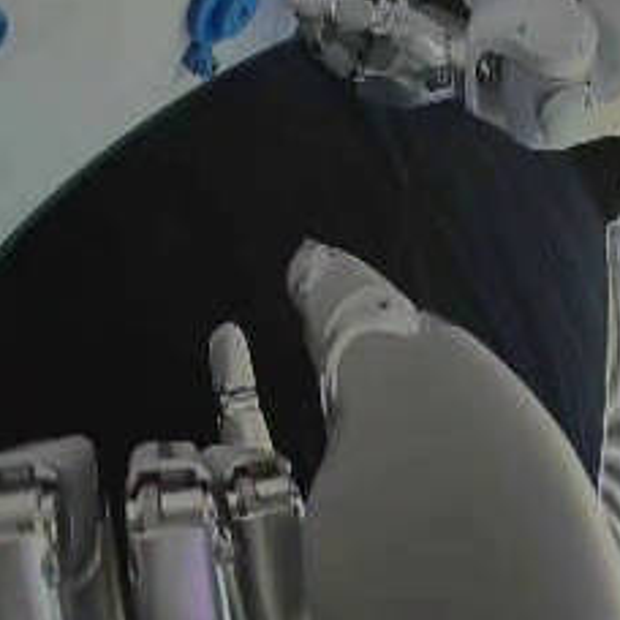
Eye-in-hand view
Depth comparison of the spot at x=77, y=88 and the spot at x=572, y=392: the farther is the spot at x=572, y=392.
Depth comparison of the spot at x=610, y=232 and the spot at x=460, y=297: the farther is the spot at x=610, y=232.
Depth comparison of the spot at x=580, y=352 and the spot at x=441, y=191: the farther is the spot at x=580, y=352.
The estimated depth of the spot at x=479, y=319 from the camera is 99.9 cm.
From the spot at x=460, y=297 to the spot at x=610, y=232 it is 208.3 cm.
